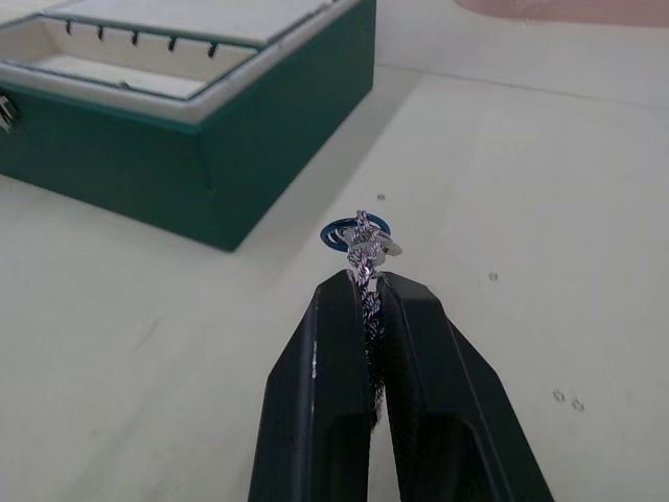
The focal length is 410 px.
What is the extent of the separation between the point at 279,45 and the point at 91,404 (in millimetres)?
147

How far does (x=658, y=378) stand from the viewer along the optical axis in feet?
0.398

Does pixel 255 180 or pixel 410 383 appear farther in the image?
pixel 255 180

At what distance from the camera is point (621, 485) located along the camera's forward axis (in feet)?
0.334

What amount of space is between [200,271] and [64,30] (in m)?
0.222

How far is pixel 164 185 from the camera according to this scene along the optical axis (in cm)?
16.0

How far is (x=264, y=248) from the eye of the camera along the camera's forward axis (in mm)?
169

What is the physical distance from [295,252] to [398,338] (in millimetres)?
101

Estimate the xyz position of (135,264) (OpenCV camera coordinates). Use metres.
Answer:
(-0.080, 0.005, 0.165)

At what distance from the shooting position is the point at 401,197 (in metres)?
0.190

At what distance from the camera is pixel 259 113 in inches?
6.40

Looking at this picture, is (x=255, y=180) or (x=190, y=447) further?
(x=255, y=180)

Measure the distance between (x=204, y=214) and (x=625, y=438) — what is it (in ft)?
0.507

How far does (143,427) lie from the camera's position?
0.388 ft

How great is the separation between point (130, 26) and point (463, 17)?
0.282 metres

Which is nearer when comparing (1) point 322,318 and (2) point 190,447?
(1) point 322,318

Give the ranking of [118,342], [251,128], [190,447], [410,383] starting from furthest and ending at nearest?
1. [251,128]
2. [118,342]
3. [190,447]
4. [410,383]

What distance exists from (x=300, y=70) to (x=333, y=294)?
0.137m

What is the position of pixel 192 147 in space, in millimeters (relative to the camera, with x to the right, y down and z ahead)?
(-48, -35, 140)

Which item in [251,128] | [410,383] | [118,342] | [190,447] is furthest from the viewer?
[251,128]

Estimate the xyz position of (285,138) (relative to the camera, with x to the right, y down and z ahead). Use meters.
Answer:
(-0.022, -0.052, 0.188)

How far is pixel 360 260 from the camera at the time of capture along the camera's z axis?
0.337ft

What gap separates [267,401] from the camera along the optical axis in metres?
0.065
